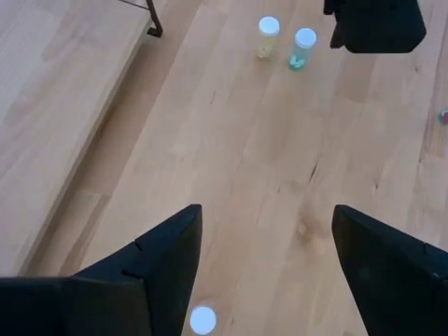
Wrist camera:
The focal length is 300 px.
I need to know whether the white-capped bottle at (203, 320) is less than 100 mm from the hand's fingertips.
no
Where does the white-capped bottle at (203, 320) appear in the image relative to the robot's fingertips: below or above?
below
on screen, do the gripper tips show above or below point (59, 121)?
below
